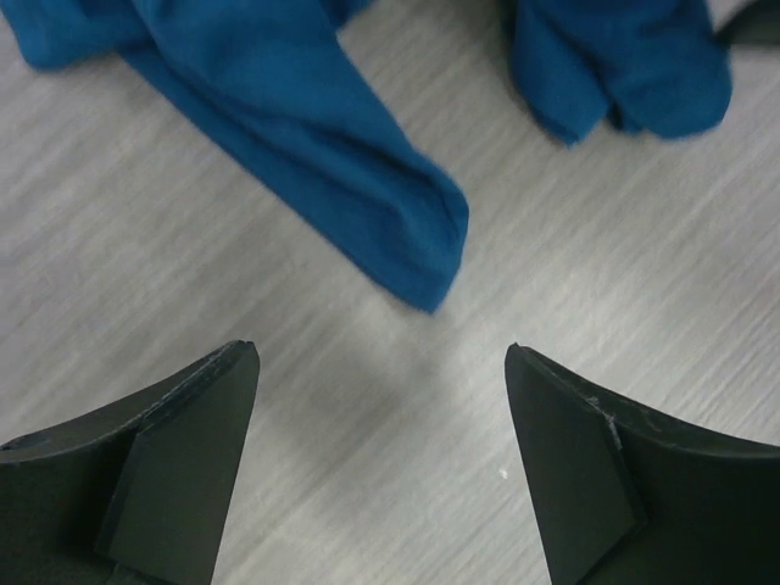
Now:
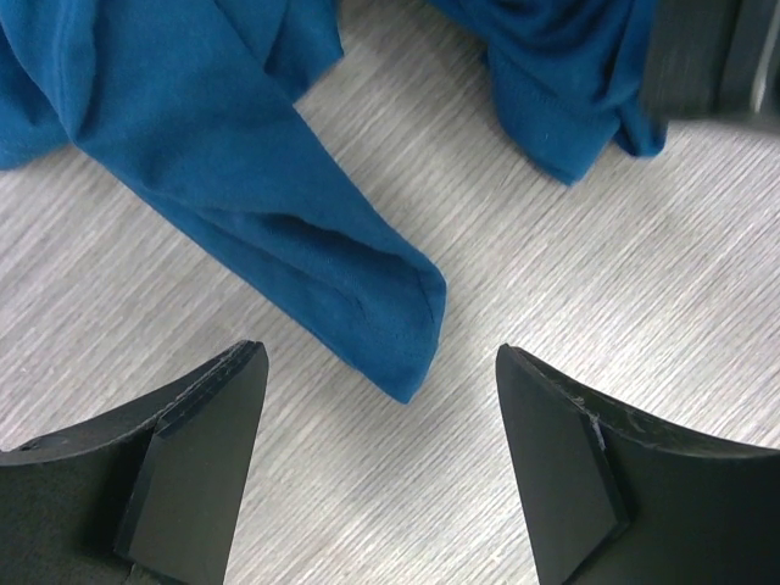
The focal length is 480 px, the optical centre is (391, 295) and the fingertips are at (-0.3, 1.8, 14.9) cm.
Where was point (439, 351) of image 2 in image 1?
[459, 271]
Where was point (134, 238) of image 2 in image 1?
[169, 148]
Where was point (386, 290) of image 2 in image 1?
[416, 206]
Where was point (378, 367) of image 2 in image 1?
[405, 279]
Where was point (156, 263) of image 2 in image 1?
[190, 174]
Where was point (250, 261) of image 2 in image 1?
[286, 175]
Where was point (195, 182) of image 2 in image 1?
[253, 82]
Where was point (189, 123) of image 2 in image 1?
[251, 28]
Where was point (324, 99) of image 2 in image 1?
[361, 32]
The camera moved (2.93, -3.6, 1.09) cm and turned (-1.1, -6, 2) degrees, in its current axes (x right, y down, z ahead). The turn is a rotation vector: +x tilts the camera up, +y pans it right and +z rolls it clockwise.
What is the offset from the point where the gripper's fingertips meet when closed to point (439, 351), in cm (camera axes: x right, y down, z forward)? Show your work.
In image 1: (459, 271)
Lens distortion: small
Corrected for the turn = (459, 271) rotated by (1.1, 6, -2) degrees = (510, 258)
Parallax in y = 258 − 351 = -93 px
Pixels from centre = 258 − 295 = -37 px
Depth = (focal length × move down − pixels from centre × move ahead) ÷ parallax = (480 × (-3.6) − (-37) × 1.09) ÷ (-93) = (-1728 − (-40.33)) ÷ (-93) = -1687.67 ÷ (-93) = 18.1 cm
Right of the camera = (x − centre x) × depth ÷ focal length = (439 − 391) × 18.1 ÷ 480 = 1.8 cm
Down from the camera = (y − centre y) × depth ÷ focal length = (351 − 295) × 18.1 ÷ 480 = 2.1 cm
Offset = (right, down, depth) − fingertips = (1.8, 2.1, 18.1) − (-0.3, 1.8, 14.9) = (2.1, 0.3, 3.2) cm
Between the fingers? no
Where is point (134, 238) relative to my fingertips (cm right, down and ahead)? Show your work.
In image 1: (169, 148)
Lens distortion: small
Corrected for the turn = (169, 148) rotated by (1.1, 6, -2) degrees = (221, 151)
Parallax in x = 221 − 134 = 87 px
Pixels from centre = 221 − 391 = -170 px
Depth = (focal length × move right − pixels from centre × move ahead) ÷ parallax = (480 × 2.93 − (-170) × 1.09) ÷ 87 = (1406.4 − (-185.3)) ÷ 87 = 1591.7 ÷ 87 = 18.3 cm
Right of the camera = (x − centre x) × depth ÷ focal length = (134 − 391) × 18.3 ÷ 480 = -9.8 cm
Down from the camera = (y − centre y) × depth ÷ focal length = (238 − 295) × 18.3 ÷ 480 = -2.2 cm
Offset = (right, down, depth) − fingertips = (-9.8, -2.2, 18.3) − (-0.3, 1.8, 14.9) = (-9.5, -4.0, 3.4) cm
Between the fingers? no
